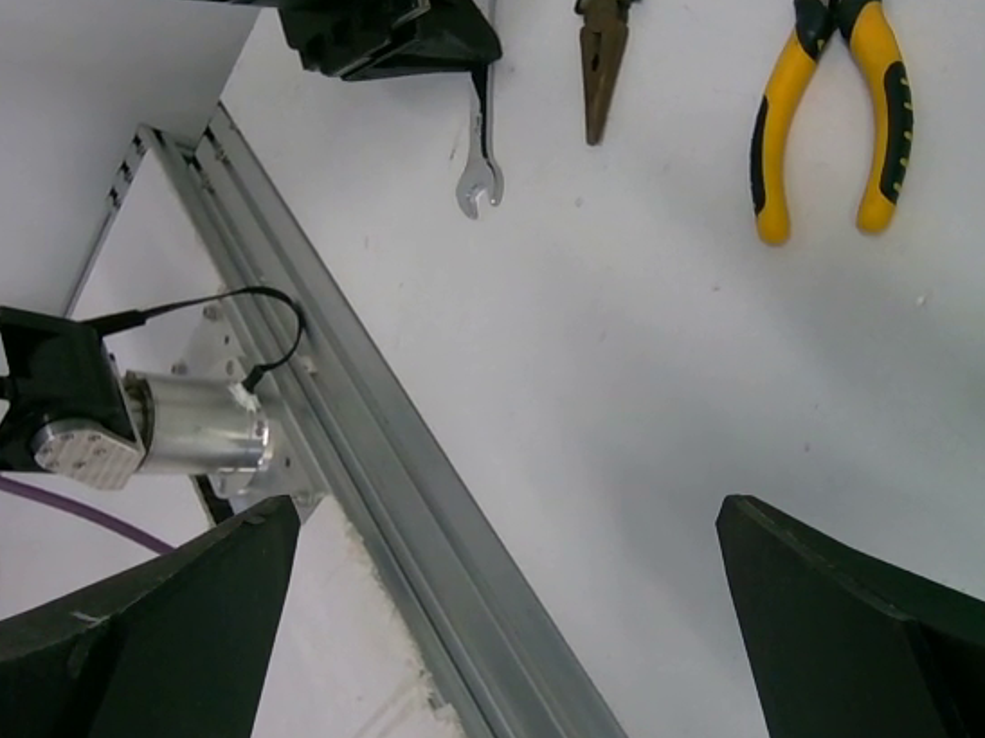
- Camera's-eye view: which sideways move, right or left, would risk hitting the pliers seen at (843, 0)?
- Right
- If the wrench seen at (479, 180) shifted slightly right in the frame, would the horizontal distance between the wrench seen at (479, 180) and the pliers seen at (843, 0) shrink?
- Yes
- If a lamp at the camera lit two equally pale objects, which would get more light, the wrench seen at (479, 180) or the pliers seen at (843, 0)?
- The pliers
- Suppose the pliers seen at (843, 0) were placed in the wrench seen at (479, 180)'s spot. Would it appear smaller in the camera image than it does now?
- Yes
